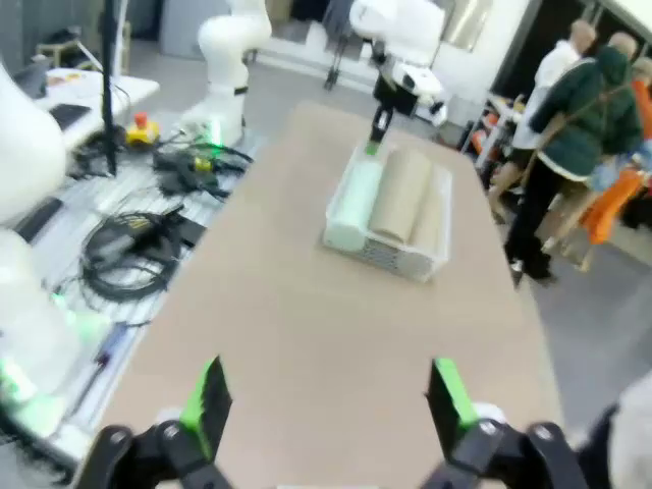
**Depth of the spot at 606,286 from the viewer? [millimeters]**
Its depth is about 2569mm.

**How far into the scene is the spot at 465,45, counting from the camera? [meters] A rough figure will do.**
It's roughly 3.45m from the lens.

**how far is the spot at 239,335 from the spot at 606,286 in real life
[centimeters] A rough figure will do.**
Around 331cm.

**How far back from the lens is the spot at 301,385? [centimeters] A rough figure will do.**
It's roughly 44cm from the lens.

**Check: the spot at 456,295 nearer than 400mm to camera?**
nope

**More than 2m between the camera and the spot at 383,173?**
nope

